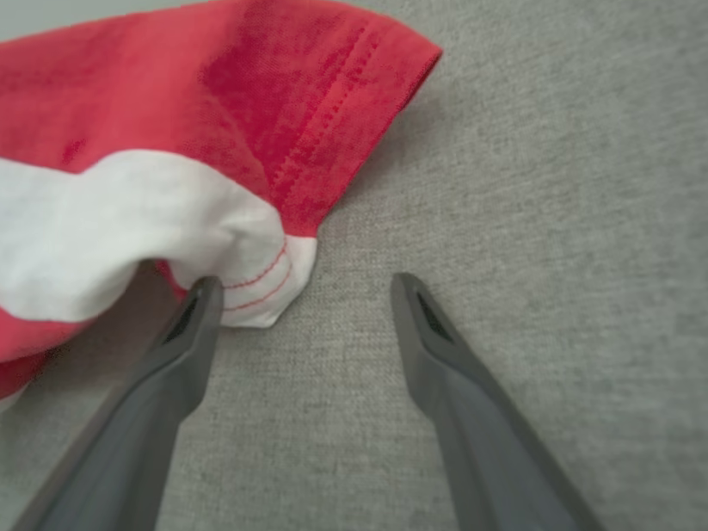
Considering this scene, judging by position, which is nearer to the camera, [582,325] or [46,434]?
[582,325]

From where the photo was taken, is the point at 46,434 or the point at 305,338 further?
the point at 46,434

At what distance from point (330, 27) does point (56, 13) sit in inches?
31.18

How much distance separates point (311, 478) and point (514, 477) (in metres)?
0.046

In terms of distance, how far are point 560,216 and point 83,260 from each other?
0.104 metres

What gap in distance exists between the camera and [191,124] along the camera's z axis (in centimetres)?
9.3

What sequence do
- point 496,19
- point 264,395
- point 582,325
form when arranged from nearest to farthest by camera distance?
point 582,325 → point 264,395 → point 496,19

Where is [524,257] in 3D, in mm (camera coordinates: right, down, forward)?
(35, -2, 95)

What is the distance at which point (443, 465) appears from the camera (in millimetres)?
78

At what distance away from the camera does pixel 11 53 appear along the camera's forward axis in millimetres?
98

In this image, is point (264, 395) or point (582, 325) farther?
point (264, 395)

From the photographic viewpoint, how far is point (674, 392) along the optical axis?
0.075 meters

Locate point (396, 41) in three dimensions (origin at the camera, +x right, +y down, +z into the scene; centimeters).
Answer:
(1.0, -5.4, 10.3)

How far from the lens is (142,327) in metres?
0.140

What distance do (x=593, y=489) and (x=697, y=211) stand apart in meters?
0.053

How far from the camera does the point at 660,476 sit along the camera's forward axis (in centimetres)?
7.2

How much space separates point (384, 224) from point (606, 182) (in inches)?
1.90

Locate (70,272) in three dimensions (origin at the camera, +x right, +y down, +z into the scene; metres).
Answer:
(-0.065, 0.002, 0.090)

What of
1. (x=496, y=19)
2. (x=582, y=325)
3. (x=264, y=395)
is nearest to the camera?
(x=582, y=325)

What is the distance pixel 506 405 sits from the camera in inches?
2.97

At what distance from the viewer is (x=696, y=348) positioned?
7.7 cm

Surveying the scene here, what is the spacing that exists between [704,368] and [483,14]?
4.41 inches

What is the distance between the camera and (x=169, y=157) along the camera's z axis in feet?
0.296
